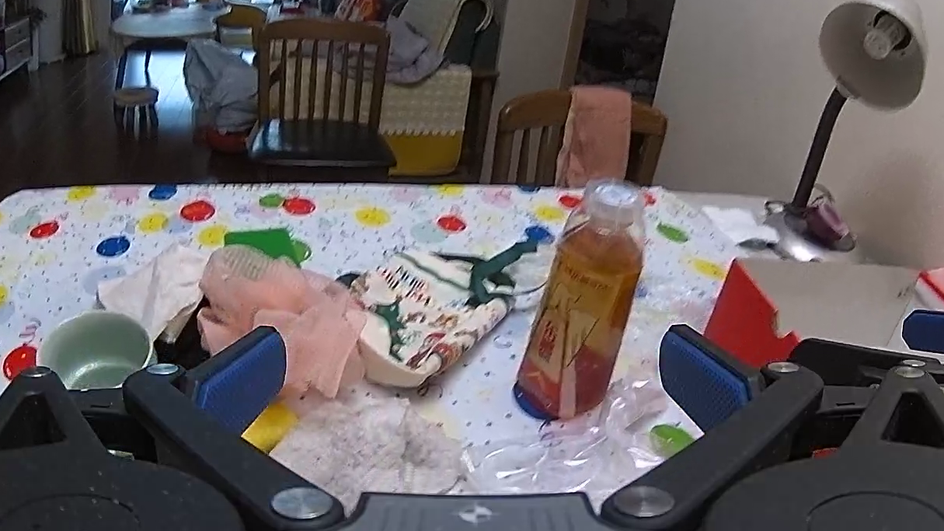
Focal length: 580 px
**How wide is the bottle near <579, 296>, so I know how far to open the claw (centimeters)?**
6.3 cm.

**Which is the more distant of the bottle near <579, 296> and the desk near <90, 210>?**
The desk.

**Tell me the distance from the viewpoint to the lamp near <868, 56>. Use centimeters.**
54.8 cm.

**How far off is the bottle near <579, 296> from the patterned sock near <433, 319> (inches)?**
6.5 in.

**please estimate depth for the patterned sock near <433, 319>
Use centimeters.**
50.0 cm.

